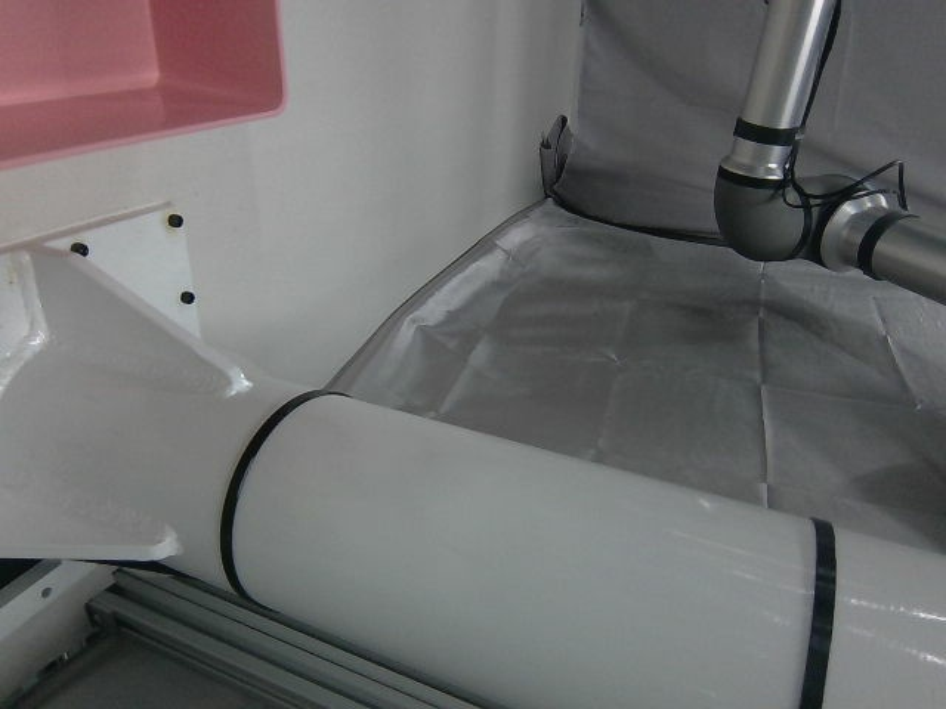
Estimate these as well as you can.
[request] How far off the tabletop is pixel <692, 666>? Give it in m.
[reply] 0.419 m.
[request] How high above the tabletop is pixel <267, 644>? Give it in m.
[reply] 0.143 m.
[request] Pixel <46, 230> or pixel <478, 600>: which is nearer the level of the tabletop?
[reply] Pixel <46, 230>.
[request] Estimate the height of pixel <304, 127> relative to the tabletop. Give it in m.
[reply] 0.000 m.
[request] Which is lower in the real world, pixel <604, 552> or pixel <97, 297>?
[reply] Pixel <97, 297>.
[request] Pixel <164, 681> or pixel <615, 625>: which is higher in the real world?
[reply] Pixel <615, 625>.
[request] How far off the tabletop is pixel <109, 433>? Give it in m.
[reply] 0.103 m.
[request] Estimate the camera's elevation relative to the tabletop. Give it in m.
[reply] 0.405 m.
